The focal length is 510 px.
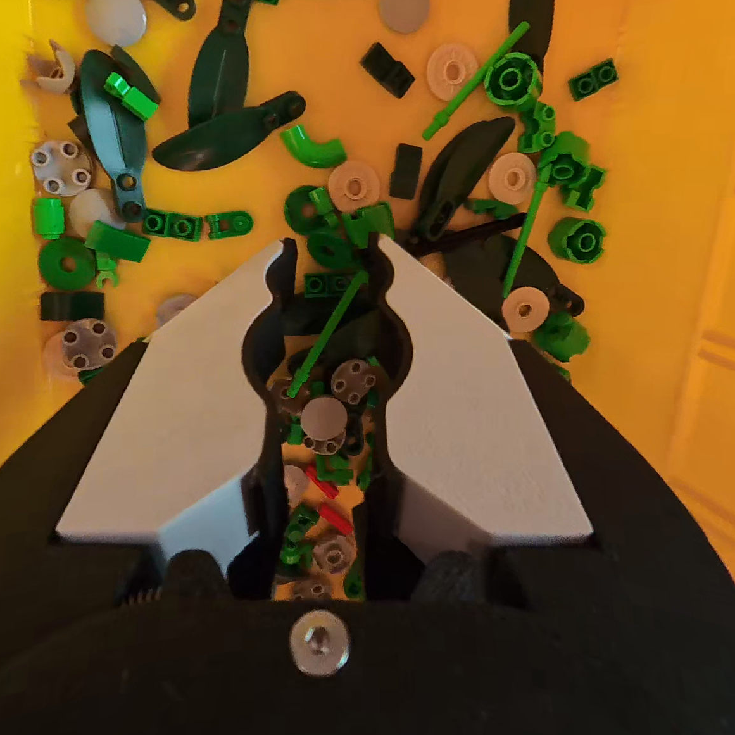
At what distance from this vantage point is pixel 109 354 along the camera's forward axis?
0.155 metres

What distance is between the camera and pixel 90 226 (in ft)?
0.459

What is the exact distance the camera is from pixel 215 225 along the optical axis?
14.8cm

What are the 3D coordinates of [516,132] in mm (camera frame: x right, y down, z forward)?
(51, -81, 165)

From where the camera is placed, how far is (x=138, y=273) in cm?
15.2

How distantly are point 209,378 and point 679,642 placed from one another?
2.74 inches

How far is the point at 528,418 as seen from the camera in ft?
0.272

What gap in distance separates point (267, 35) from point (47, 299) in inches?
4.00

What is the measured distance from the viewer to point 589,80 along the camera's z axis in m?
0.160

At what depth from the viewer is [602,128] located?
17.1 centimetres

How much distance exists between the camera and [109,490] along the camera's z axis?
0.231ft

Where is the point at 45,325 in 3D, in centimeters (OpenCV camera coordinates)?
(-9.8, -1.4, 14.9)

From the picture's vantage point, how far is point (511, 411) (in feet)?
0.274

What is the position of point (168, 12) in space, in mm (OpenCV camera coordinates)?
(-55, -99, 124)
